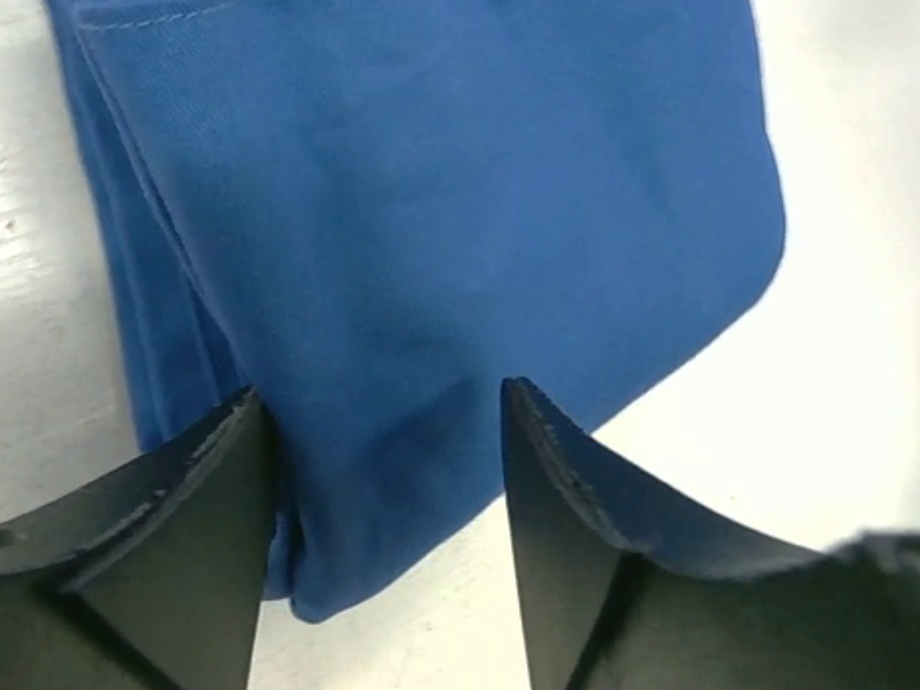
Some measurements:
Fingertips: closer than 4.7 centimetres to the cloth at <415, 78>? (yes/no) No
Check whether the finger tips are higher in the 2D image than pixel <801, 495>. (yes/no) Yes
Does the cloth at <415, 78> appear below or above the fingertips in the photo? Above
